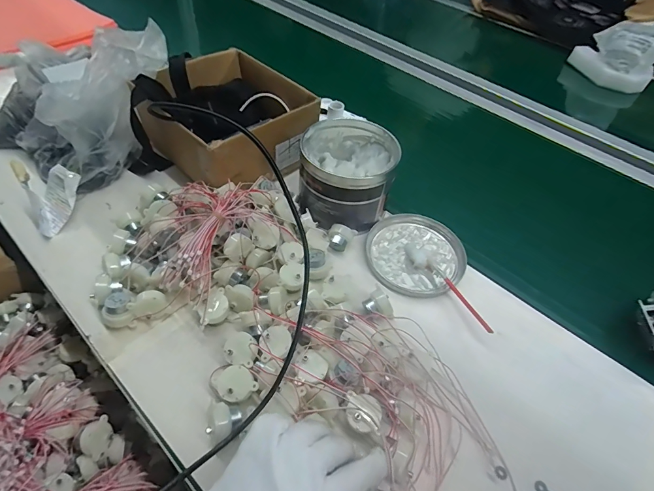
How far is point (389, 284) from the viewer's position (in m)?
0.454

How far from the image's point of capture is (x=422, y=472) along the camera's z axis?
0.328 m

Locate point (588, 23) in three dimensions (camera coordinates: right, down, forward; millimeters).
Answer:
(702, -595, 979)

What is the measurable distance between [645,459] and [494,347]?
0.156m

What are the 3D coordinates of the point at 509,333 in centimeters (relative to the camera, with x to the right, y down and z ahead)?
(21.0, 10.1, 42.1)

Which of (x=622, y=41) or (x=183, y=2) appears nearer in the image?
(x=622, y=41)

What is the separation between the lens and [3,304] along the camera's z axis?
49.4 centimetres

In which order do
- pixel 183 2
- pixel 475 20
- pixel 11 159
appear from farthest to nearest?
pixel 183 2
pixel 475 20
pixel 11 159

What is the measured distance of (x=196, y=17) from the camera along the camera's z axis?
1.340m

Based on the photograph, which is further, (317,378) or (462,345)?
(462,345)

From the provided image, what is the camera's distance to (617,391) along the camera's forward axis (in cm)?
38.6

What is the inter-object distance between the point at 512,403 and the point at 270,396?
0.803 feet

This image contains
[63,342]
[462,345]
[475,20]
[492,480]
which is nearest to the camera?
[492,480]

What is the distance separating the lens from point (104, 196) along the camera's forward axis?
510mm

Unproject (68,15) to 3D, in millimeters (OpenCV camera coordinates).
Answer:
(-633, -564, 900)

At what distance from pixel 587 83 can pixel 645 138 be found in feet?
1.054

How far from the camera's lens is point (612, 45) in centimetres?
83.2

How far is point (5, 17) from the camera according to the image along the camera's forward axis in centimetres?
84.1

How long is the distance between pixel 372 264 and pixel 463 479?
0.244 metres

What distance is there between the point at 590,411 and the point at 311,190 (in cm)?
38.9

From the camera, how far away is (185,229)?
421mm

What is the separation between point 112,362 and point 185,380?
0.252 ft

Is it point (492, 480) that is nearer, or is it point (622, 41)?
point (492, 480)
